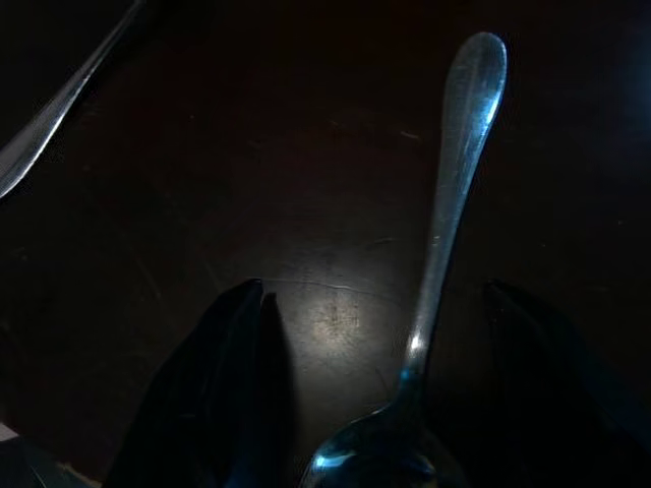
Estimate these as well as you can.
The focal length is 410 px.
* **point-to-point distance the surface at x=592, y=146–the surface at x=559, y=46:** 34 mm
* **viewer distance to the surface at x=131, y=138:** 138 mm
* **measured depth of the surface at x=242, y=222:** 126 mm
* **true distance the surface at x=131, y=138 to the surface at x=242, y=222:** 50 mm
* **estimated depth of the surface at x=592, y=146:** 119 mm
